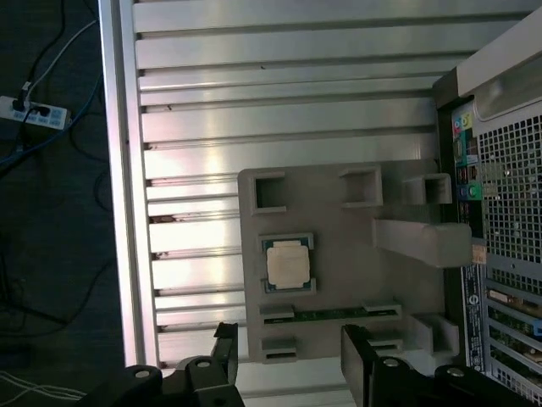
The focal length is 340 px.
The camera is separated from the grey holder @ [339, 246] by 36.0 centimeters.
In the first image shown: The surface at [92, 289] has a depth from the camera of 116.4 centimeters.
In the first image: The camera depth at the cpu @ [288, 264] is 34.4 centimeters.
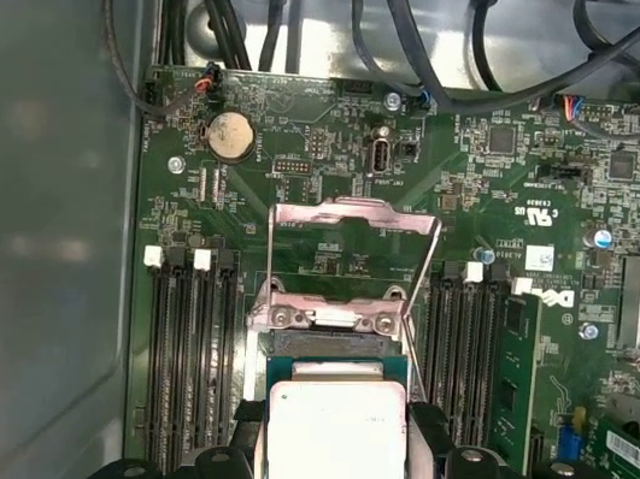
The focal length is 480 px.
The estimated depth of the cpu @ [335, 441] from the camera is 14.4 centimeters.
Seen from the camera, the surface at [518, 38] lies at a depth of 23.3 centimeters.
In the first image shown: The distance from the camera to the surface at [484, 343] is 35.2 centimeters.
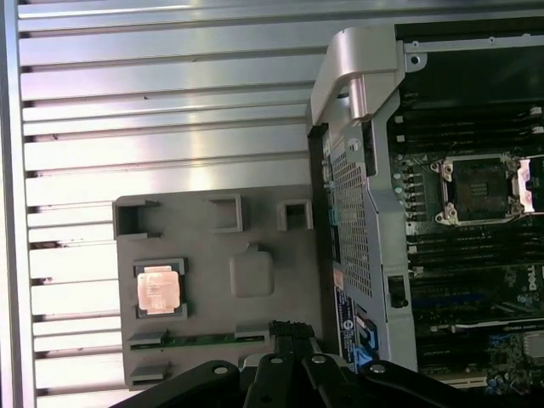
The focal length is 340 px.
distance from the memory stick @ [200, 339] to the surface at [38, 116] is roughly 30.6 centimeters
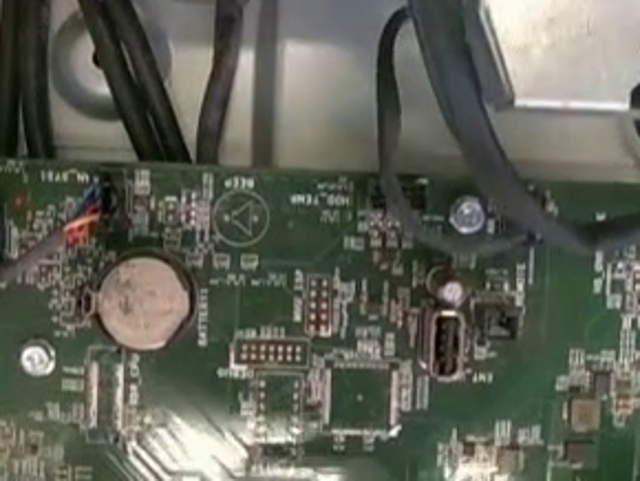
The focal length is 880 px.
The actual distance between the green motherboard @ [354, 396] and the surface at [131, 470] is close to 5.3 centimeters.
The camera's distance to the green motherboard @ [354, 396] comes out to 20.0 centimeters.
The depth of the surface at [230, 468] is 20.1 centimeters.
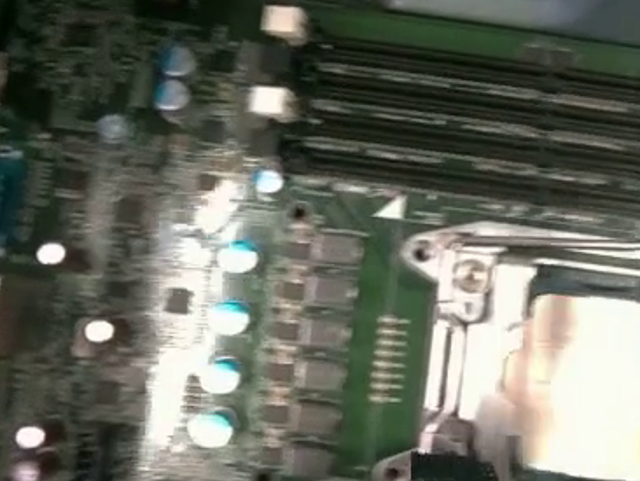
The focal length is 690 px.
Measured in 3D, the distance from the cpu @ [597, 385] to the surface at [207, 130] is 11.9 centimeters.
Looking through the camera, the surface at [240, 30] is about 18.8 centimeters away.
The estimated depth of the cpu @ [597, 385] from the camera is 16.4 centimeters.
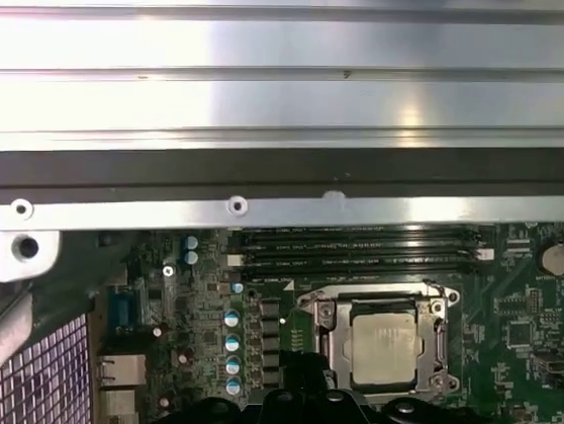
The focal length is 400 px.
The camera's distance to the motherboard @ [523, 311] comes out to 25.9 centimeters.
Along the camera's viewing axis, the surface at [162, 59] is 26.6 centimeters out.
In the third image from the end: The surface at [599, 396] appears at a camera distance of 20.1 centimeters.
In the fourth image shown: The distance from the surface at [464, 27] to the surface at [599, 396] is 11.3 centimeters.
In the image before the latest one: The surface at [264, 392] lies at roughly 17.8 centimeters from the camera.
